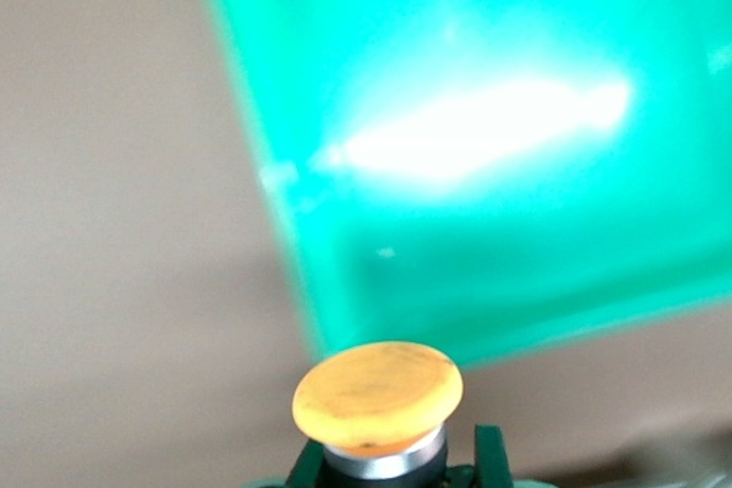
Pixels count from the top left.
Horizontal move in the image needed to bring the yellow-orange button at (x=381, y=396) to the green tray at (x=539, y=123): right.
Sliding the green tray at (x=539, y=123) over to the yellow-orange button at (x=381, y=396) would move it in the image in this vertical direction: down.
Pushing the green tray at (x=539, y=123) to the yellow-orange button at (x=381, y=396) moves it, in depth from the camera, closer
